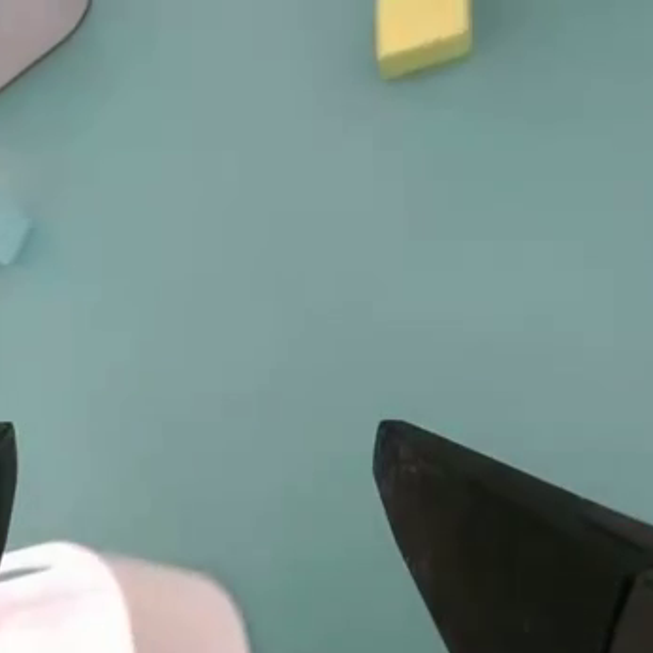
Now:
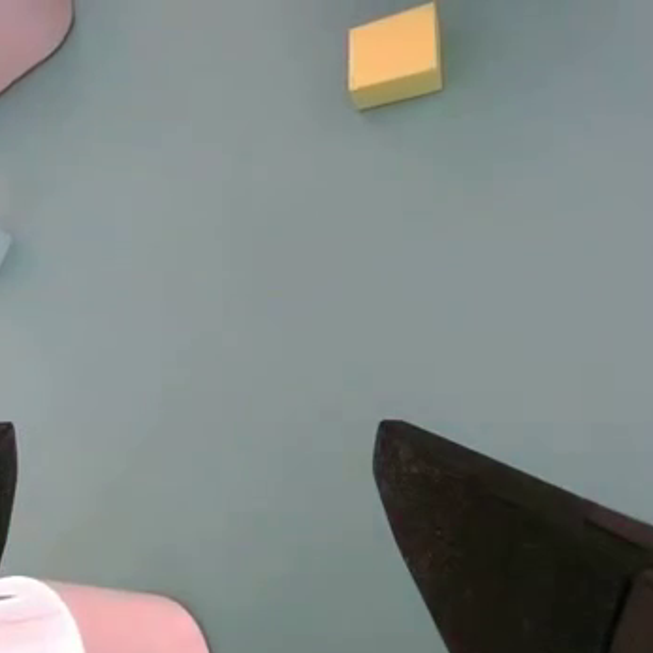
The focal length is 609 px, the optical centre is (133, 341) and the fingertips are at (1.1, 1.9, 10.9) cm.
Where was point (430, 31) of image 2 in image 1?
out of view
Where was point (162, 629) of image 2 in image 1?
[198, 605]
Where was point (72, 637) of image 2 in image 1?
[115, 606]
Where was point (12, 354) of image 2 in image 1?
[33, 335]
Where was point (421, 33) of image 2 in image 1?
out of view
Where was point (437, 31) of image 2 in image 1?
out of view
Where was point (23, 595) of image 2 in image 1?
[60, 566]
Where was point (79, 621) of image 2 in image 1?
[121, 592]
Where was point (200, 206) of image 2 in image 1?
[222, 182]
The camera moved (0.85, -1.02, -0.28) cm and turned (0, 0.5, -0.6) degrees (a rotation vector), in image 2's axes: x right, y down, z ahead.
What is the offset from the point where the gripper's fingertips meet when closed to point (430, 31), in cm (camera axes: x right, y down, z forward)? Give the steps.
Same point in image 1: out of view, so can't triangulate
Depth by eye ~ 21.7 cm
Right of the camera ~ 10.7 cm
Down from the camera ~ -11.2 cm
Offset = (right, down, depth) - fingertips = (10.7, -11.2, 21.7) - (1.1, 1.9, 10.9) = (9.6, -13.1, 10.8) cm
Between the fingers? no
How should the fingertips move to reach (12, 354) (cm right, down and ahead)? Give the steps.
Same point in image 1: (33, 335)
Lens distortion: small
Without the rotation = (33, 335) rotated by (0, -0.5, 0.6) degrees = (28, 334)
Disparity in y = 334 - 354 = -20 px
Pixels from centre = 334 - 341 = -7 px
Depth = (focal length * move down - pixels from centre * move ahead) / disparity = (609 * (-1.02) - (-7) * (-0.28)) / (-20) = (-621.18 - 1.96) / (-20) = -623.14 / (-20) = 31.2 cm
Right of the camera = (x - centre x) * depth / focal length = (12 - 133) * 31.2 / 609 = -6.2 cm
Down from the camera = (y - centre y) * depth / focal length = (354 - 341) * 31.2 / 609 = 0.7 cm
Offset = (right, down, depth) - fingertips = (-6.2, 0.7, 31.2) - (1.1, 1.9, 10.9) = (-7.3, -1.2, 20.3) cm
Between the fingers? no
